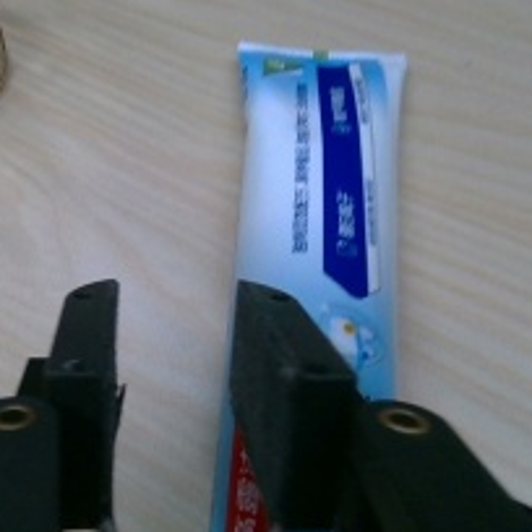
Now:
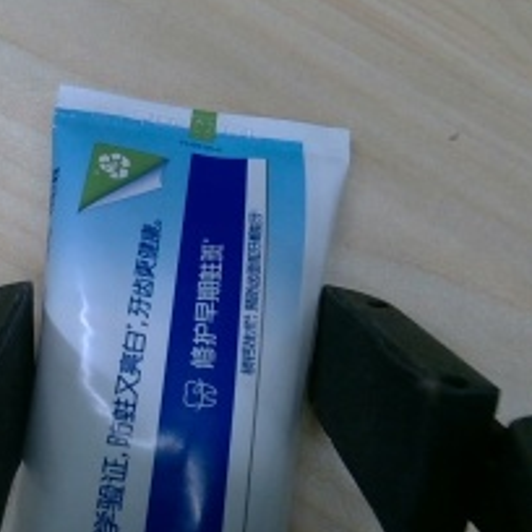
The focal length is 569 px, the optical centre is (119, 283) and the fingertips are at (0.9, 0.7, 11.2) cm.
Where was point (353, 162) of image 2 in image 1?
[408, 74]
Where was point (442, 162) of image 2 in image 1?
[460, 75]
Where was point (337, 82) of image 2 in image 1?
[394, 41]
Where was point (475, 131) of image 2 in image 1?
[480, 61]
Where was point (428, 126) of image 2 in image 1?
[452, 59]
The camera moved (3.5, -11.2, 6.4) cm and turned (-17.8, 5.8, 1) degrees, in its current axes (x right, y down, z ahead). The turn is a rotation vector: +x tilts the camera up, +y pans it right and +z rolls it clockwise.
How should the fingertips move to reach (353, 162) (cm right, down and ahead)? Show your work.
Match in image 1: (408, 74)
Lens distortion: small
With the camera's turn undone = (408, 74) rotated by (17.8, -5.8, -1) degrees = (378, -149)
Disparity in y = -149 - 162 = -311 px
Pixels from centre = -149 - 283 = -432 px
Depth = (focal length * move down - pixels from centre * move ahead) / disparity = (569 * (-11.2) - (-432) * 6.4) / (-311) = (-6372.8 - (-2764.8)) / (-311) = -3608 / (-311) = 11.6 cm
Right of the camera = (x - centre x) * depth / focal length = (353 - 119) * 11.6 / 569 = 4.8 cm
Down from the camera = (y - centre y) * depth / focal length = (162 - 283) * 11.6 / 569 = -2.5 cm
From the fingertips = (right, down, depth) - fingertips = (4.8, -2.5, 11.6) - (0.9, 0.7, 11.2) = (3.9, -3.2, 0.4) cm
Would the fingertips close on that exact spot? no
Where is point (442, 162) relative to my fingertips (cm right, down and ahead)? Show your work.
Match in image 1: (460, 75)
Lens distortion: small
With the camera's turn undone = (460, 75) rotated by (17.8, -5.8, -1) degrees = (433, -145)
Disparity in y = -145 - 162 = -307 px
Pixels from centre = -145 - 283 = -428 px
Depth = (focal length * move down - pixels from centre * move ahead) / disparity = (569 * (-11.2) - (-428) * 6.4) / (-307) = (-6372.8 - (-2739.2)) / (-307) = -3633.6 / (-307) = 11.8 cm
Right of the camera = (x - centre x) * depth / focal length = (442 - 119) * 11.8 / 569 = 6.7 cm
Down from the camera = (y - centre y) * depth / focal length = (162 - 283) * 11.8 / 569 = -2.5 cm
From the fingertips = (right, down, depth) - fingertips = (6.7, -2.5, 11.8) - (0.9, 0.7, 11.2) = (5.8, -3.2, 0.6) cm
Would the fingertips close on that exact spot? no
